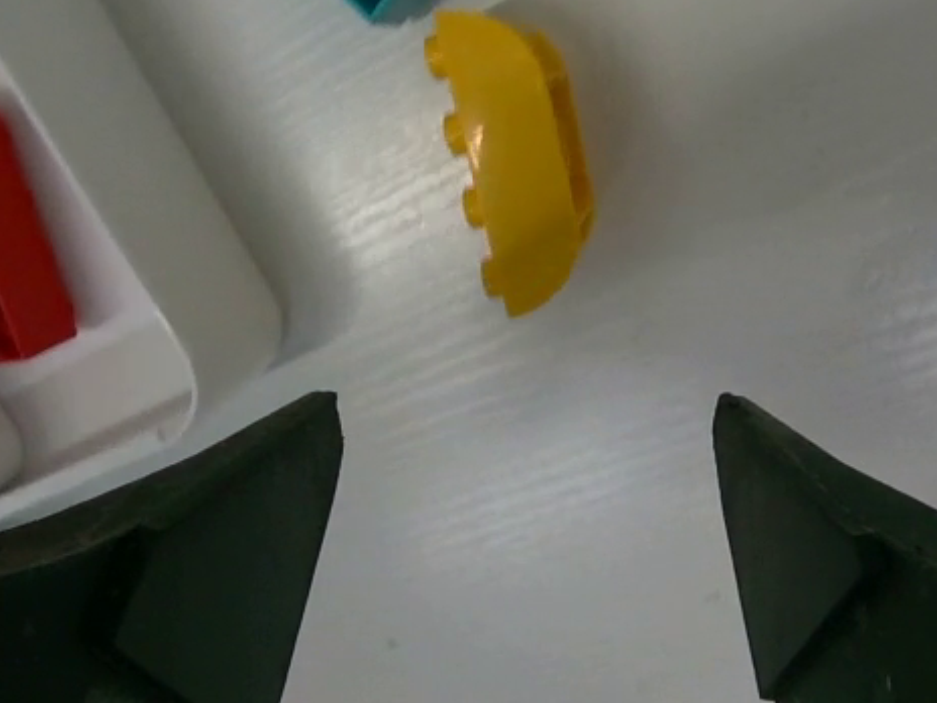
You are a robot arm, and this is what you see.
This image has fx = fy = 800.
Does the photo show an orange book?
Nope.
